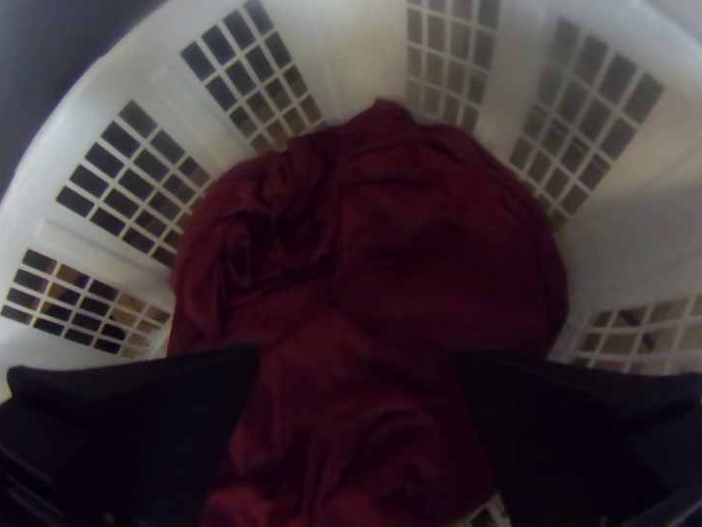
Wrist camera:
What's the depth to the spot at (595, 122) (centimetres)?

About 17.7 cm.

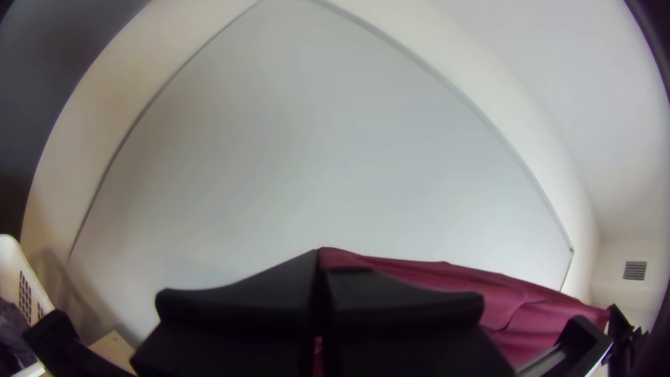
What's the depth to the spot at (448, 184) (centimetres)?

About 63.4 cm.

